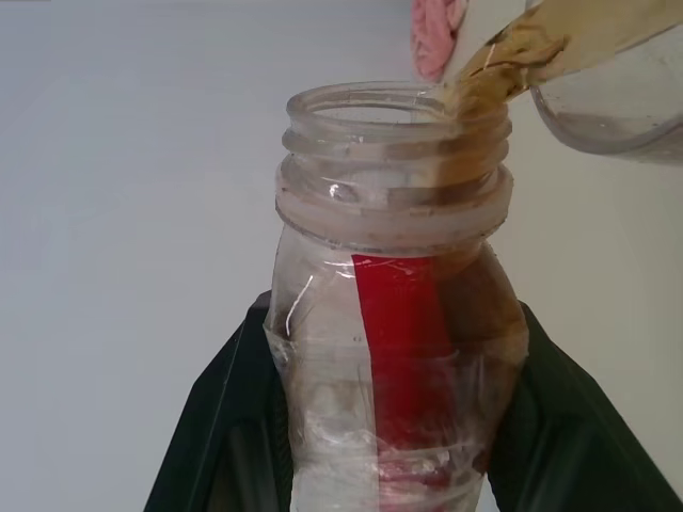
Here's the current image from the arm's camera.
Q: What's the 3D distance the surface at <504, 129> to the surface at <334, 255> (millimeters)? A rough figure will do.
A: 31 mm
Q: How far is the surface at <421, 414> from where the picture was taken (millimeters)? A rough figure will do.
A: 63 mm
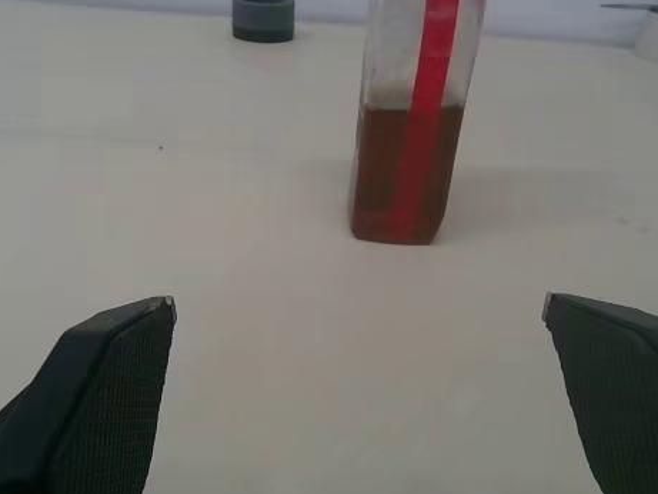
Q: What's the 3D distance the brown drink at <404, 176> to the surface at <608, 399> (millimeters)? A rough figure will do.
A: 173 mm
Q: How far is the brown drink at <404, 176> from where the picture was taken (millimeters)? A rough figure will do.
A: 247 mm
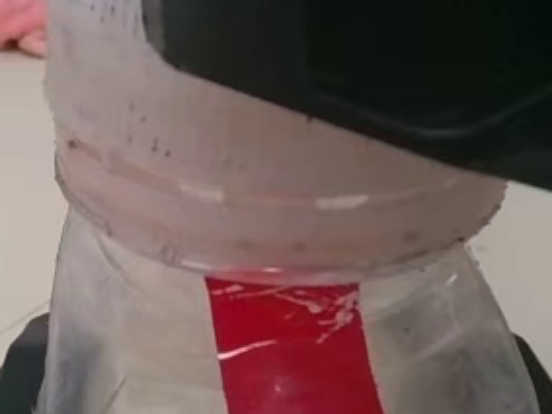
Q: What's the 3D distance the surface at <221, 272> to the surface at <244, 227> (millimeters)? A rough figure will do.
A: 5 mm
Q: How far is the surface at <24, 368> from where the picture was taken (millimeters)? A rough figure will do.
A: 71 mm
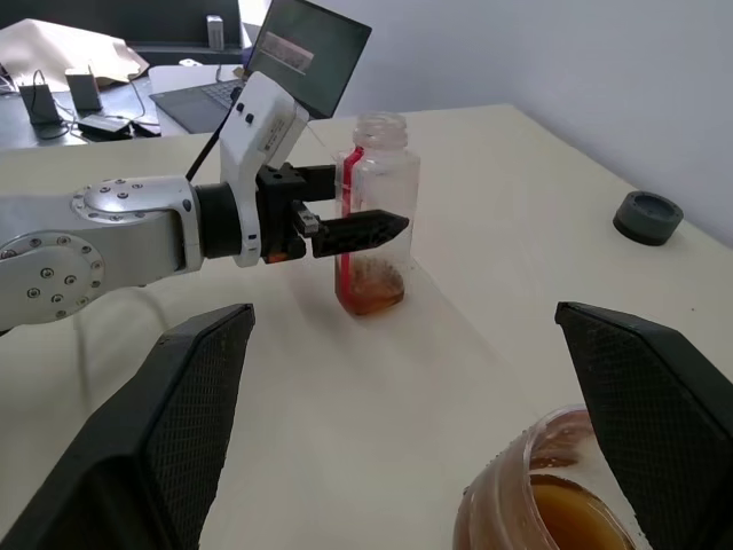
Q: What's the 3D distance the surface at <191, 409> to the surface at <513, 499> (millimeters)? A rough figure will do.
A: 105 mm
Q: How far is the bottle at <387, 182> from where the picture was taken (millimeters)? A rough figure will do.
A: 320 mm
